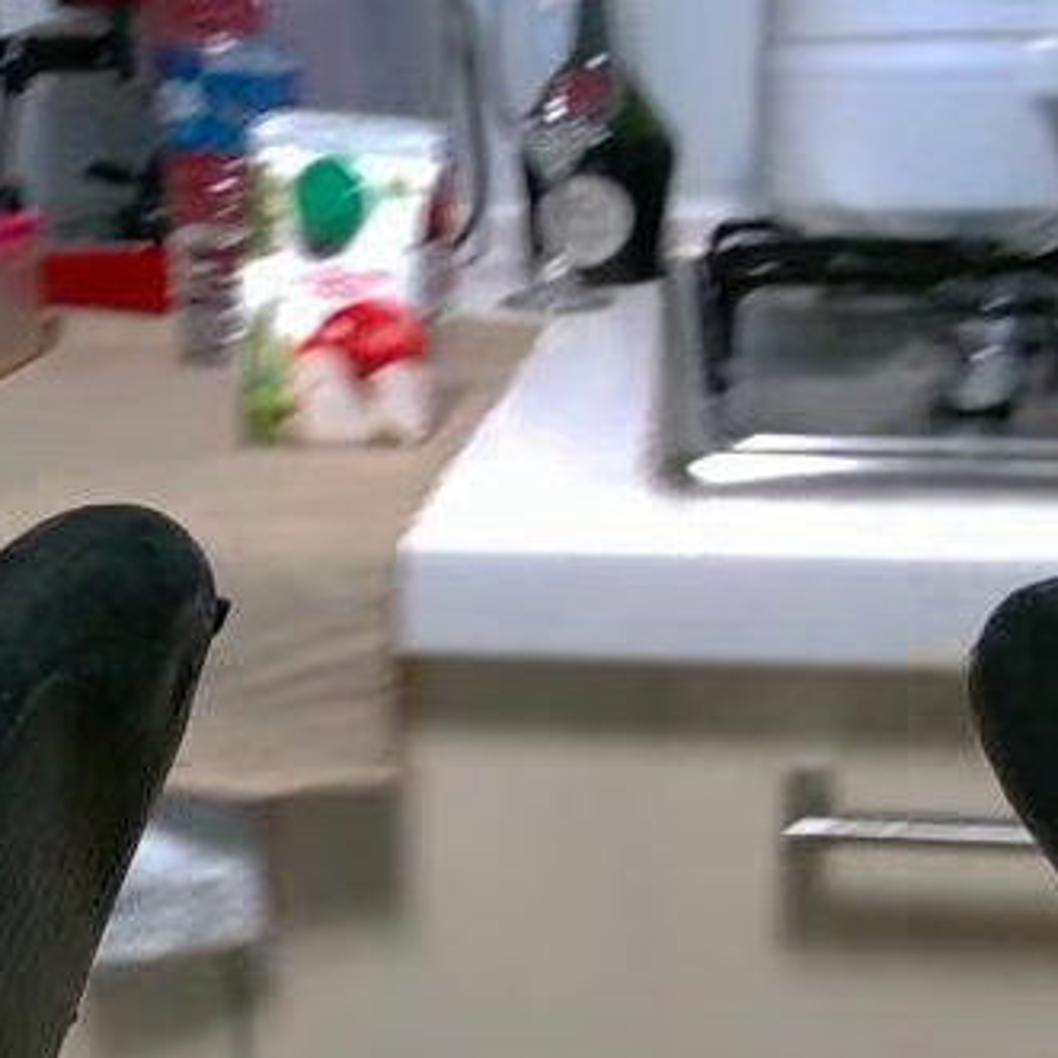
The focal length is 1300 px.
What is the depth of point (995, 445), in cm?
38.9
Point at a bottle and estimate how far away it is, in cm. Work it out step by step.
Pixel: (218, 71)
Opposite edges: (157, 121), (281, 106)
Size in the image = √((281 − 157)² + (121 − 106)²) = 125 px
Real size ≈ 5.4 cm
Distance = focal length × real size ÷ size in the image = 1300 × 5.4 ÷ 125 = 56.2 cm
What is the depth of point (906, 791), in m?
0.375
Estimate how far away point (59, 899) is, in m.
0.077
